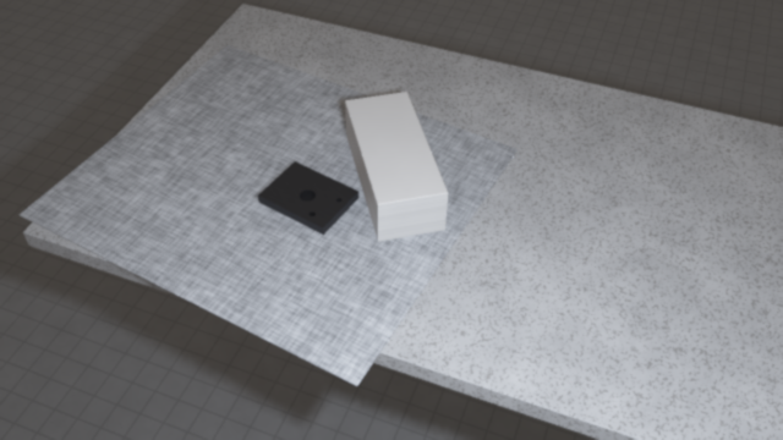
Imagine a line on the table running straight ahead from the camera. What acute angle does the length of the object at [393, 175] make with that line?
14 deg
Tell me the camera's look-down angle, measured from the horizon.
47 deg
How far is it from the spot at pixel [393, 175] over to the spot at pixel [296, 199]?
13.4 centimetres
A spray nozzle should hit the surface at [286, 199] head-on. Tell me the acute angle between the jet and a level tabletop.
90 deg
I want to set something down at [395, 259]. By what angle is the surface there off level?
0 deg
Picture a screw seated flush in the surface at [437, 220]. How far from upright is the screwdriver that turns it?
90 deg
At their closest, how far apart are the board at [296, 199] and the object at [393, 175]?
0.7 centimetres
